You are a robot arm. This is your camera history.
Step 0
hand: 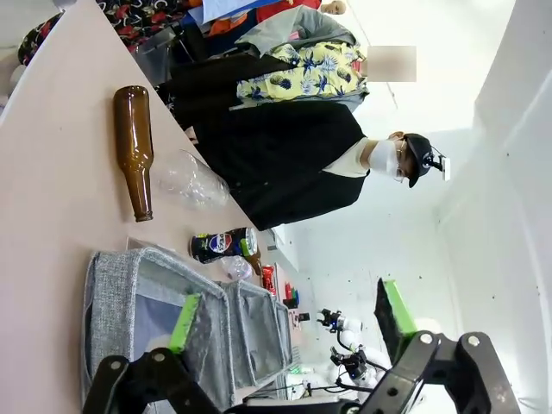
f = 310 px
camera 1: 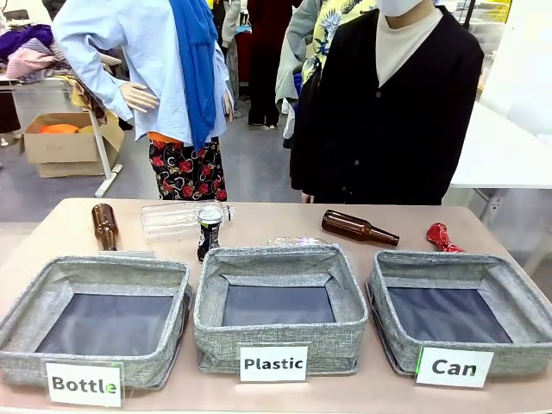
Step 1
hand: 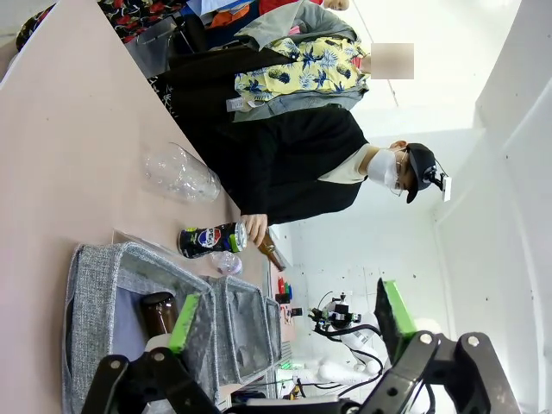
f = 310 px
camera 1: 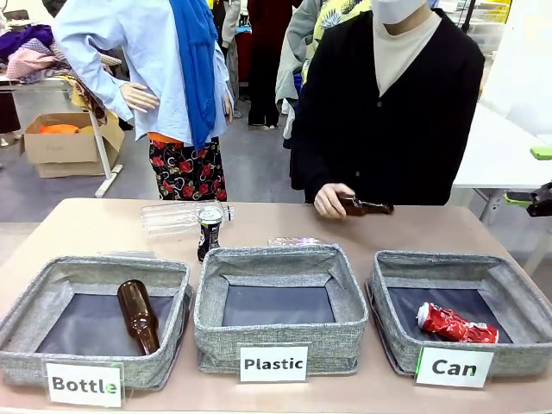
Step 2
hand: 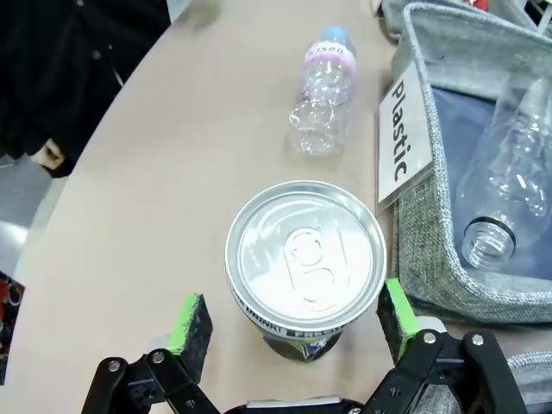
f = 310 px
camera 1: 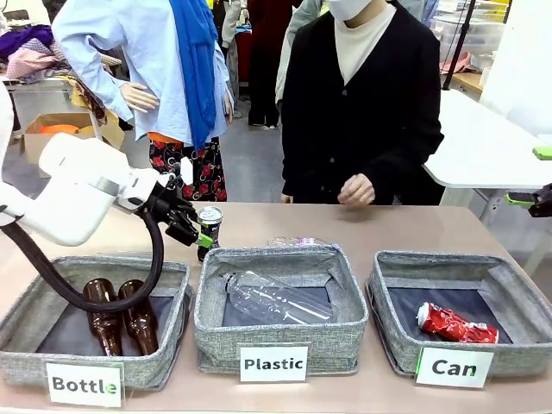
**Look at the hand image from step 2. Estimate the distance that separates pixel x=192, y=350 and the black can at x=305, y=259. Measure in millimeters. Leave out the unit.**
59

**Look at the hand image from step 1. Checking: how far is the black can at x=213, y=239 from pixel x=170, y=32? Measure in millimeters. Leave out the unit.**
2318

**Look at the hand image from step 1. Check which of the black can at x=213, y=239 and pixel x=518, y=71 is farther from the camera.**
pixel x=518, y=71

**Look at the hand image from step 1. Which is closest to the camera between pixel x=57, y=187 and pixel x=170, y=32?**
pixel x=57, y=187

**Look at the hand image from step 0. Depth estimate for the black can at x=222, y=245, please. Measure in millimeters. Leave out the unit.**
596

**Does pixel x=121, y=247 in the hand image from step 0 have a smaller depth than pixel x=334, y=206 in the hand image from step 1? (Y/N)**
Y

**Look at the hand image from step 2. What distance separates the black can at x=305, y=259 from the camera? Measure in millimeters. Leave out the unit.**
100

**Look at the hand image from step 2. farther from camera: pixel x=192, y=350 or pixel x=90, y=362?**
pixel x=90, y=362

